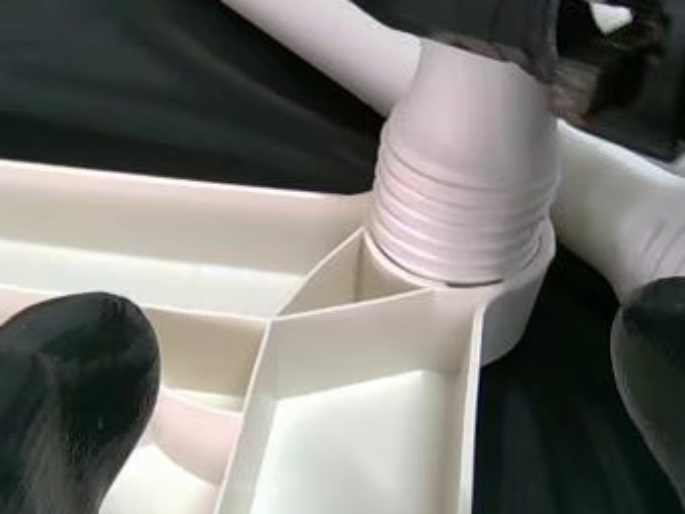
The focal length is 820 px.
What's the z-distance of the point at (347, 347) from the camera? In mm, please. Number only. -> 245
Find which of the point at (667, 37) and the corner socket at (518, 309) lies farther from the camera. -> corner socket at (518, 309)
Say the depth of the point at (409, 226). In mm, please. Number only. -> 238
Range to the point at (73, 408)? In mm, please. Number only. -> 77
